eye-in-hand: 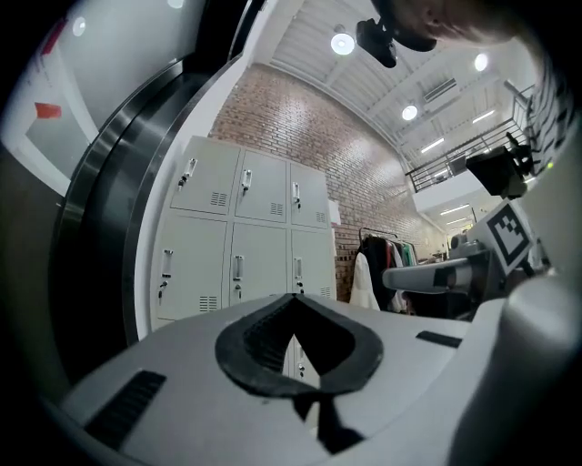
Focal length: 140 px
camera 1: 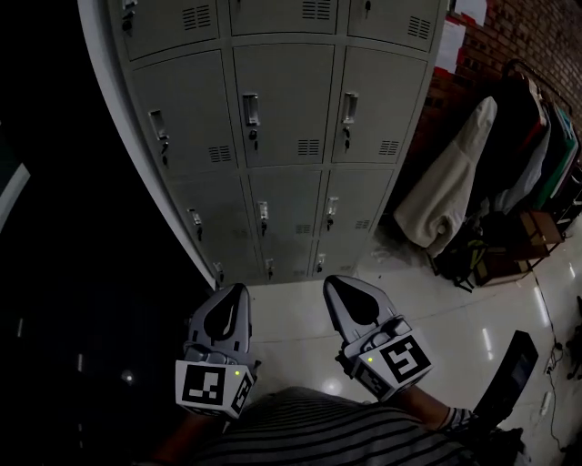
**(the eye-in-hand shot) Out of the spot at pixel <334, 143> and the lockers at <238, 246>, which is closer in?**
Measured from the camera, the closer of the spot at pixel <334, 143> and the lockers at <238, 246> is the lockers at <238, 246>.

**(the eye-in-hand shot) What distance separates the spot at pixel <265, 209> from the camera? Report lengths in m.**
In camera coordinates, the spot at pixel <265, 209> has a depth of 0.675 m.

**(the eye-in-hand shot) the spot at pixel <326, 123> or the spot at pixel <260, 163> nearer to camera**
Of the spot at pixel <260, 163> and the spot at pixel <326, 123>, the one nearer the lens is the spot at pixel <260, 163>.

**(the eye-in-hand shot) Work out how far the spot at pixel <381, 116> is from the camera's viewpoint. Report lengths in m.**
Relative to the camera, the spot at pixel <381, 116> sits at a depth of 3.649 m.

